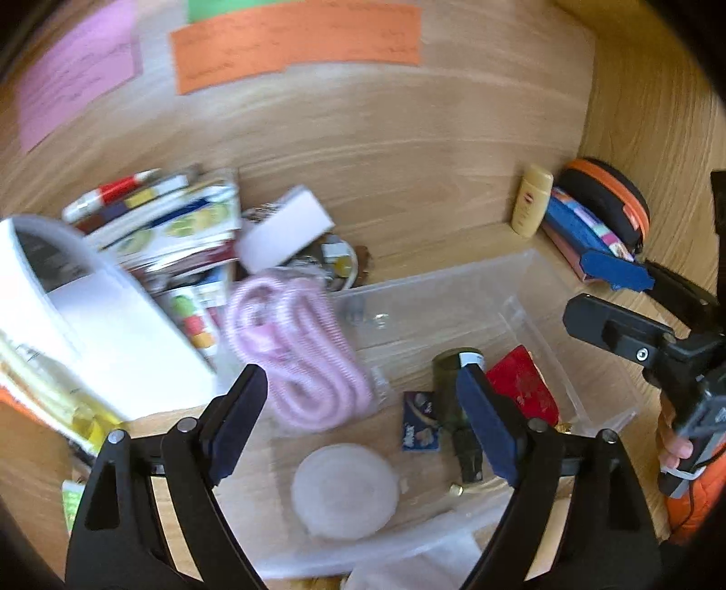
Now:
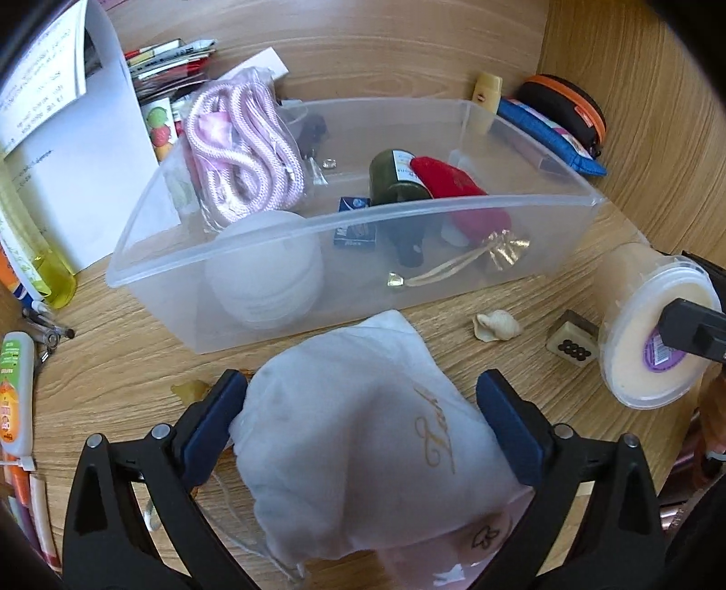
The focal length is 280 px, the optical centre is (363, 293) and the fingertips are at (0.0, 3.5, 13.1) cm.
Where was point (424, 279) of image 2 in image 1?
[481, 488]
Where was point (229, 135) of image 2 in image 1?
[283, 350]
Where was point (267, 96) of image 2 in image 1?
[322, 300]
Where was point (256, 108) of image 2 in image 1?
[309, 320]
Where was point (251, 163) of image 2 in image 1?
[313, 381]
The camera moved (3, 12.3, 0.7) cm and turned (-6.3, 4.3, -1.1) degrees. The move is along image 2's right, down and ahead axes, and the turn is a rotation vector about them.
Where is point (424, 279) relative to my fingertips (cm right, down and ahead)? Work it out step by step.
Same point in image 1: (481, 488)
Lens distortion: too large to triangulate
Estimated depth ≈ 13.9 cm
Right of the camera = (x - centre x) * depth / focal length = (424 - 363) * 13.9 / 280 = 3.0 cm
Down from the camera = (y - centre y) * depth / focal length = (279 - 293) * 13.9 / 280 = -0.7 cm
From the fingertips = (right, down, depth) - fingertips = (3.0, -0.7, 13.9) - (0.0, 3.5, 13.1) = (3.0, -4.2, 0.8) cm
Between the fingers? no
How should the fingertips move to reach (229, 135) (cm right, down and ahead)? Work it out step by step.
Same point in image 1: (283, 350)
Lens distortion: too large to triangulate
Estimated depth ≈ 15.1 cm
Right of the camera ≈ -9.0 cm
Down from the camera ≈ -10.7 cm
From the fingertips = (right, down, depth) - fingertips = (-9.0, -10.7, 15.1) - (0.0, 3.5, 13.1) = (-9.0, -14.2, 2.0) cm
Between the fingers? no
